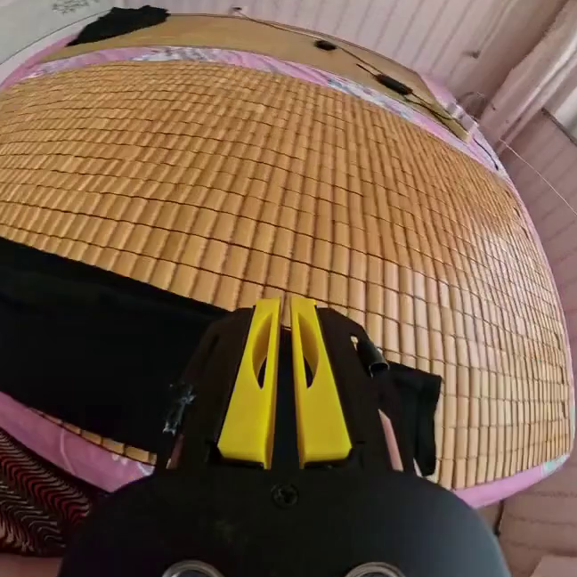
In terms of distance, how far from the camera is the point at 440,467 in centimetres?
22.7

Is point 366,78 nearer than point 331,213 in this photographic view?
No

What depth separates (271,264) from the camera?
0.293 meters

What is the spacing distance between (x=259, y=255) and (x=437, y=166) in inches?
21.67

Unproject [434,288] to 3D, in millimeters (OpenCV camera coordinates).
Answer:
(219, -2, 341)

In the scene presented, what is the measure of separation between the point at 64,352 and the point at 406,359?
39.1cm

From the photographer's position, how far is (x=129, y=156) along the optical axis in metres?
0.330

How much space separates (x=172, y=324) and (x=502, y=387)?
0.485 meters

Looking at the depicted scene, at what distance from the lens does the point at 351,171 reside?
41.6 cm

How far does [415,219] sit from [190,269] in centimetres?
37.3

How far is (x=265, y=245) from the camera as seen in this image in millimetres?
302

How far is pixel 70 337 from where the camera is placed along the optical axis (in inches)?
7.97

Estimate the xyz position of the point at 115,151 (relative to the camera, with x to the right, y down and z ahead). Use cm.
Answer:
(-29.4, -23.6, 33.0)

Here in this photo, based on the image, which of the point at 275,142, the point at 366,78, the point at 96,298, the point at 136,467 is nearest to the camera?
the point at 136,467

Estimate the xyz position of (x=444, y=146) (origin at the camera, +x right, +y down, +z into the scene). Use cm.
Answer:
(48.5, -44.5, 62.0)

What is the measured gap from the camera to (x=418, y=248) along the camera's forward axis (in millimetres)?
368

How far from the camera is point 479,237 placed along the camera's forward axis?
44.4cm

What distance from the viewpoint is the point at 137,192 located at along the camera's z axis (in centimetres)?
29.8

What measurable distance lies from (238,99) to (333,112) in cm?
22.8

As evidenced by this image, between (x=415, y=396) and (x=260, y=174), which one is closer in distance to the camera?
(x=415, y=396)

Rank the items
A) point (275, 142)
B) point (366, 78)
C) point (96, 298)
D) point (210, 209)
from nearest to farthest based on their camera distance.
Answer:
point (96, 298) → point (210, 209) → point (275, 142) → point (366, 78)

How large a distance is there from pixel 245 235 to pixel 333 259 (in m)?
0.115

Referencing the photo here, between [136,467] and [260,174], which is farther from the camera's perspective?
[260,174]
